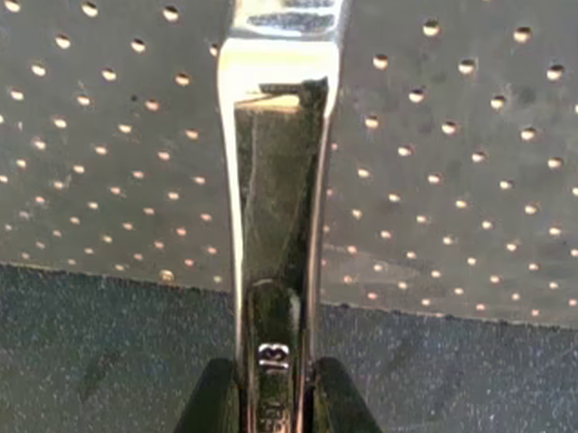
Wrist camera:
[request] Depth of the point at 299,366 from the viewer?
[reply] About 82 mm
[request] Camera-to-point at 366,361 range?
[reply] About 291 mm
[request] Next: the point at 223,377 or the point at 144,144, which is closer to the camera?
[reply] The point at 223,377
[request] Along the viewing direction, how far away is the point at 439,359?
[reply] About 292 mm
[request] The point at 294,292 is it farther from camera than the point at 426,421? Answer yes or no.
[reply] No
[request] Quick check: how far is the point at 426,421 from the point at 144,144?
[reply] About 177 mm
